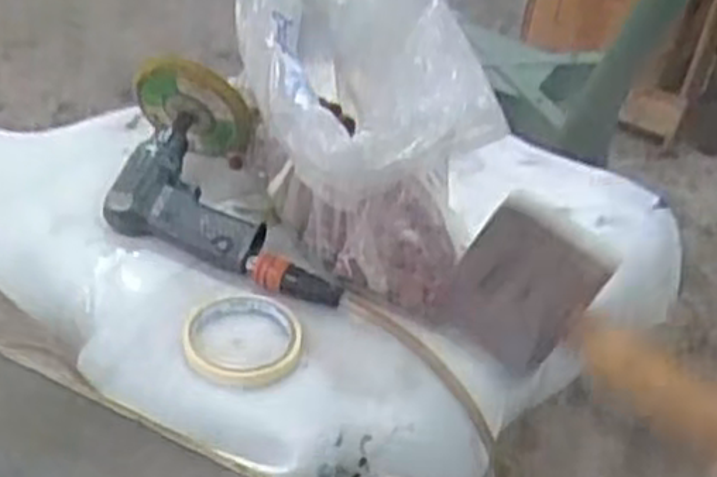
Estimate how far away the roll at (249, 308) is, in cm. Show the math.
Edges: (181, 341), (303, 341)
True size ≈ 9.4 cm
Size in the image = 303 - 181 = 122 px
Focal length ≈ 1030 px
Distance from the camera = focal length · true size / size in the image = 1030 · 9.4 / 122 = 79.4 cm
